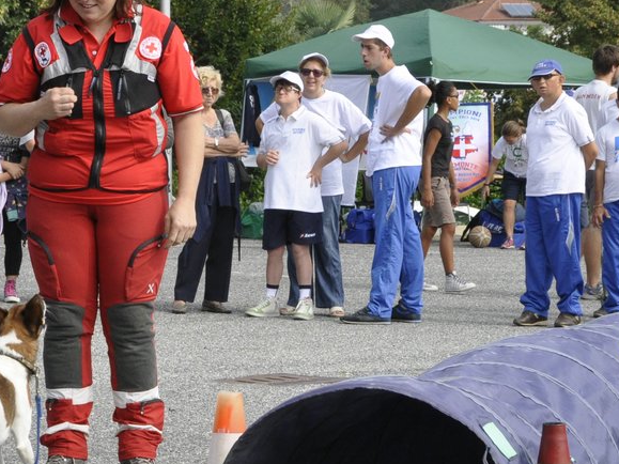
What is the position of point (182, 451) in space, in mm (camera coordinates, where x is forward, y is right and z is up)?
(8019, -561, -969)

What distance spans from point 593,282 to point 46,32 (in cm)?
971

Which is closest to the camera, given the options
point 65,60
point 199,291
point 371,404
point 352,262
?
point 371,404

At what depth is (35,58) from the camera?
6.76 m

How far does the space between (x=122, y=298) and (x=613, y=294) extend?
7528 mm

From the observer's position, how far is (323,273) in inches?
574

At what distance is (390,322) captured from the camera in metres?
14.0

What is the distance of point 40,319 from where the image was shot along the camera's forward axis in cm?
689

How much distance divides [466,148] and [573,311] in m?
13.3

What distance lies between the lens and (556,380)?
17.5ft

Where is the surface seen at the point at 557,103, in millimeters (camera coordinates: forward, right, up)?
(13763, 1834, 951)

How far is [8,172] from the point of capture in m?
13.4

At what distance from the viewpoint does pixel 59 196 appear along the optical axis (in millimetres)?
6809

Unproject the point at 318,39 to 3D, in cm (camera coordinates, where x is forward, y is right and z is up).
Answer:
(2734, 12, 285)

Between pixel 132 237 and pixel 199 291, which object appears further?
pixel 199 291

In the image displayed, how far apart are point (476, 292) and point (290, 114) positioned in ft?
12.2

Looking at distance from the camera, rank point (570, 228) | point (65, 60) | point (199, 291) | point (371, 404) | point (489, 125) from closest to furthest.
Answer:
point (371, 404), point (65, 60), point (570, 228), point (199, 291), point (489, 125)

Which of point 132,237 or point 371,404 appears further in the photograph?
point 132,237

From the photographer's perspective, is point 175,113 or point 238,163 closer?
point 175,113

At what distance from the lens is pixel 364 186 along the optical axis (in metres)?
26.5

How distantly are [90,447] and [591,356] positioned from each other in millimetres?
3192

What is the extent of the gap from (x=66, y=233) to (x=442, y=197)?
444 inches

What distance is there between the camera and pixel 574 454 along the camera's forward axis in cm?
490
